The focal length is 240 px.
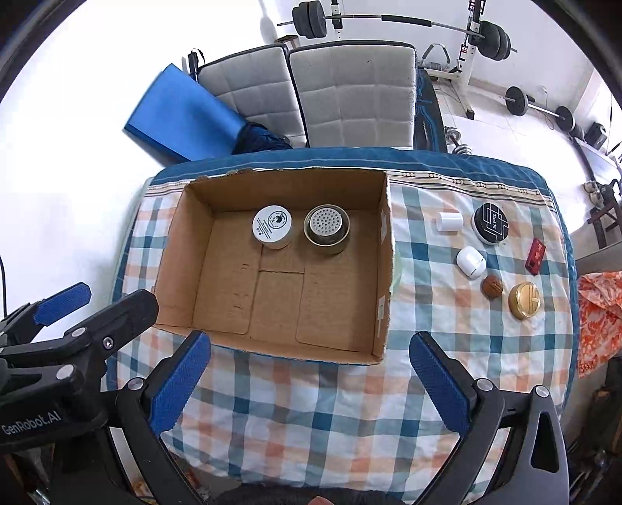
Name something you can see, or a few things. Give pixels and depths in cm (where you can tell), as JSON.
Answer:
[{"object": "walnut", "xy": [492, 286], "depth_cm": 31.6}, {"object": "white round jar", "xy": [271, 226], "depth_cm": 39.4}, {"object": "white earbud-style case", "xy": [471, 262], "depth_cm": 33.4}, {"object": "cardboard box", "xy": [383, 272]}, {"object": "small white cylinder", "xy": [449, 222], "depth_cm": 35.7}, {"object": "black round tin", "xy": [491, 223], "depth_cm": 33.5}]

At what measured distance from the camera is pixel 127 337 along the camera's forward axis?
0.256ft

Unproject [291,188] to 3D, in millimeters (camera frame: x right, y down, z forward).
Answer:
(-29, -124, 378)

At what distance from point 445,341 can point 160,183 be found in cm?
75.8

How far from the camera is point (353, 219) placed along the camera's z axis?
0.411 metres

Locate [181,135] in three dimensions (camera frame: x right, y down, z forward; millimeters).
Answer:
(-432, -435, 642)

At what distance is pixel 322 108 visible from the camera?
69.3 cm

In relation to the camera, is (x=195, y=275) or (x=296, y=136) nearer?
(x=195, y=275)

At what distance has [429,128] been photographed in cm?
114.8

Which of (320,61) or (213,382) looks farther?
(320,61)

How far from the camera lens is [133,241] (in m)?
0.508

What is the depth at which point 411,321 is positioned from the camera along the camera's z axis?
1.137ft

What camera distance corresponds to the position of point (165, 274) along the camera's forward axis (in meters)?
0.343

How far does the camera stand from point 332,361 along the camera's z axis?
0.247 metres

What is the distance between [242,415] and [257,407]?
0.116ft

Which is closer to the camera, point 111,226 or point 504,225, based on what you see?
point 504,225

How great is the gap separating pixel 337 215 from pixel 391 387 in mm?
279

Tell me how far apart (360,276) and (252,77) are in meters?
0.822
